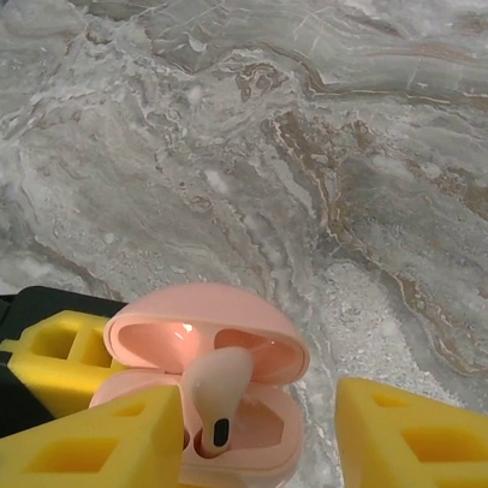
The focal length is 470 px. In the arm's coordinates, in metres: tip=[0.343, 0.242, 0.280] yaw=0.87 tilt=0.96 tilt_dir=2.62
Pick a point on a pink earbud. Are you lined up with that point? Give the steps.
Pink earbud: at (216, 396)
Where the gripper would land if lowered straight down: (290, 417)
Error right in the picture ≈ -0.012 m
Error up in the picture ≈ 0.003 m
Picture right, in the arm's axes = (cos(yaw), sin(yaw)) = (cos(0.87), sin(0.87)) = (0.645, 0.764)
Picture up, in the arm's axes = (-sin(yaw), cos(yaw)) = (-0.764, 0.645)
Move = error right * picture right + error up * picture up = -0.012 * (0.645, 0.764) + 0.003 * (-0.764, 0.645) = (-0.010, -0.007) m
Goal = tip + move = (0.343, 0.242) + (-0.010, -0.007) = (0.333, 0.235) m
Distance to move = sqrt((-0.010)^2 + (-0.007)^2) = 0.012 m
Lined up (within 0.02 m)? 0.012 < 0.02, so yes
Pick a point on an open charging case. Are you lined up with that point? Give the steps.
Open charging case: at (209, 315)
Where the gripper would land if lowered straight down: (290, 417)
Error right in the picture ≈ -0.012 m
Error up in the picture ≈ 0.020 m
Picture right, in the arm's axes = (cos(yaw), sin(yaw)) = (cos(0.87), sin(0.87)) = (0.645, 0.764)
Picture up, in the arm's axes = (-sin(yaw), cos(yaw)) = (-0.764, 0.645)
Move = error right * picture right + error up * picture up = -0.012 * (0.645, 0.764) + 0.020 * (-0.764, 0.645) = (-0.023, 0.004) m
Goal = tip + move = (0.343, 0.242) + (-0.023, 0.004) = (0.320, 0.246) m
Distance to move = sqrt((-0.023)^2 + 0.004^2) = 0.023 m
Lined up (within 0.02 m)? 0.023 >= 0.02, so no
